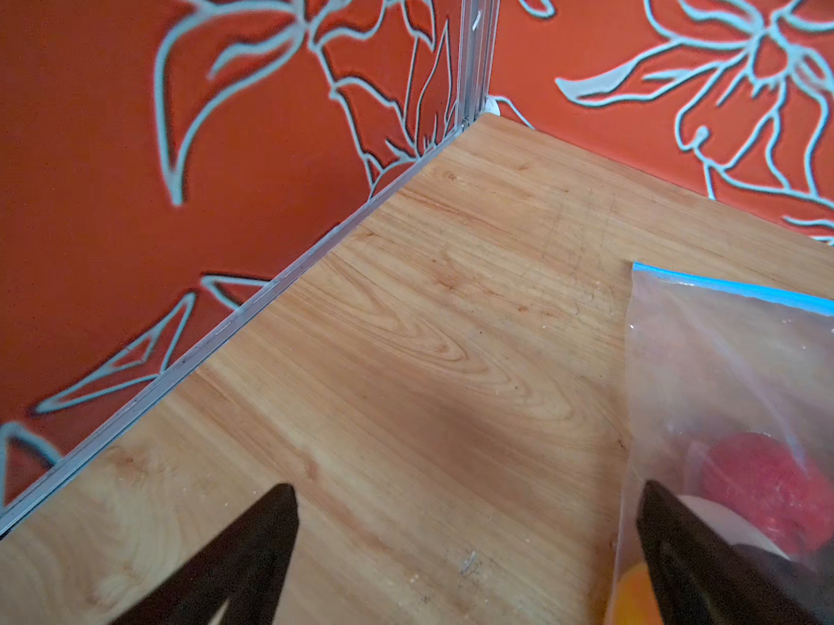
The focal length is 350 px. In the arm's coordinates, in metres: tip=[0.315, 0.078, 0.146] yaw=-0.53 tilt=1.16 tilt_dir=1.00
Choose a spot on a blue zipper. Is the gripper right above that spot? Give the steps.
Blue zipper: at (796, 302)
Where the gripper would land: (440, 558)
Error right in the picture ≈ 0.273 m
Error up in the picture ≈ 0.152 m
Picture right, in the arm's axes = (cos(yaw), sin(yaw)) = (cos(-0.53), sin(-0.53)) = (0.863, -0.506)
Picture up, in the arm's axes = (-sin(yaw), cos(yaw)) = (0.506, 0.863)
Move = error right × picture right + error up × picture up = 0.273 × (0.863, -0.506) + 0.152 × (0.506, 0.863) = (0.313, -0.007) m
Goal = tip + move = (0.315, 0.078) + (0.313, -0.007) = (0.628, 0.071) m
Length of the move = √(0.313² + (-0.007)²) = 0.313 m
Lined up (within 0.02 m)? 0.313 ≥ 0.02, so no
